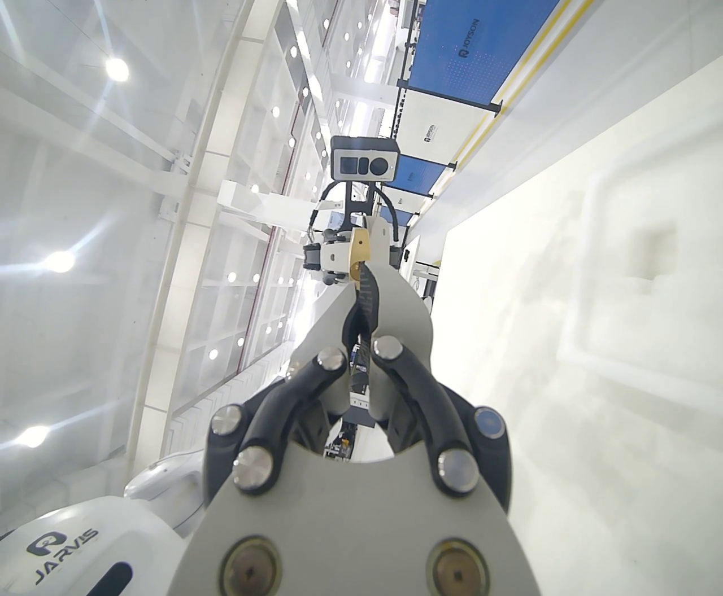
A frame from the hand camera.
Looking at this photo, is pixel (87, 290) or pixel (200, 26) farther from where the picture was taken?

pixel (200, 26)

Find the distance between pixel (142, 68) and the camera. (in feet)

8.3

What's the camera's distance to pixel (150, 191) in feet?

9.9

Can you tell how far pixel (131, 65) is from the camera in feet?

8.0

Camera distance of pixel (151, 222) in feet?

10.3

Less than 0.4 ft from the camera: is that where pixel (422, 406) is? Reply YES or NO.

YES

